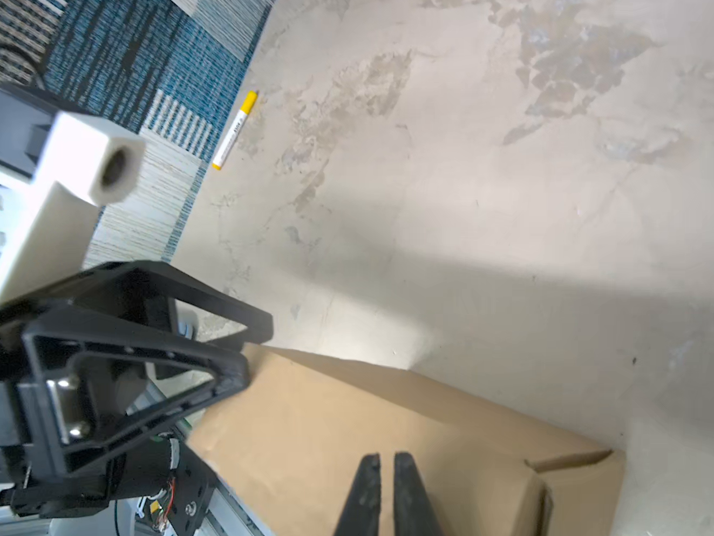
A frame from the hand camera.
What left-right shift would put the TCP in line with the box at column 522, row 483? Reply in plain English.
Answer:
The sideways correction needed to align the end effector with the box at column 522, row 483 is 3.5 cm to the right.
